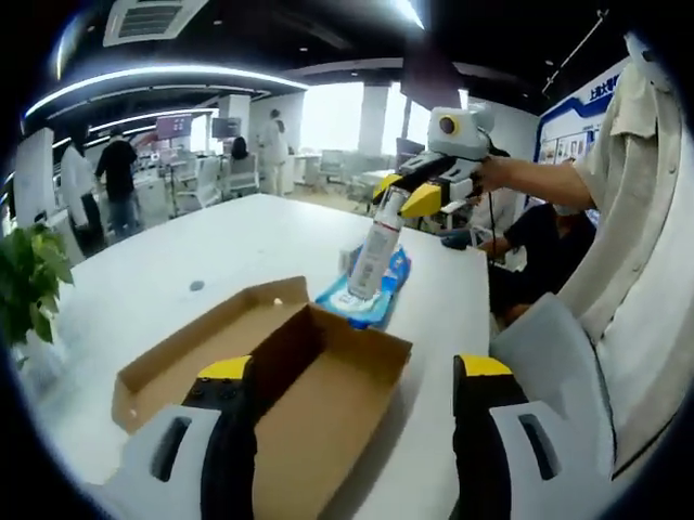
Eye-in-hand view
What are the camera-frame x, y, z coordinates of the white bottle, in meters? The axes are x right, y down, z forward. 0.026, -0.018, 0.219
